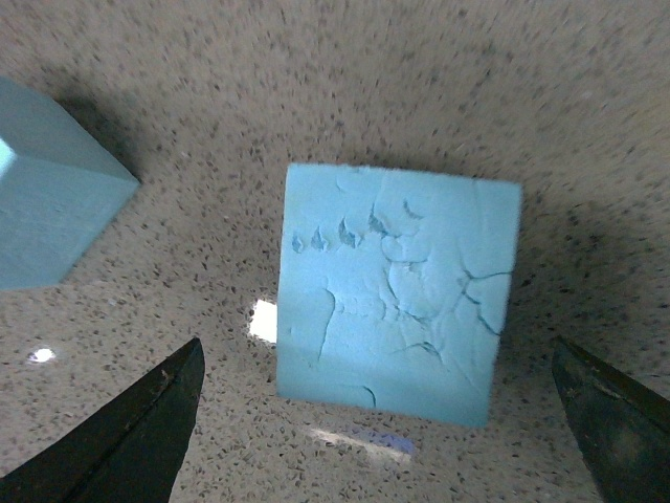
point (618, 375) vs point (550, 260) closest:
Point (618, 375).
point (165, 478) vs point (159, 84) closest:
Point (165, 478).
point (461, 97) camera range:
15.6 cm.
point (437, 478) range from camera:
16.0 cm.
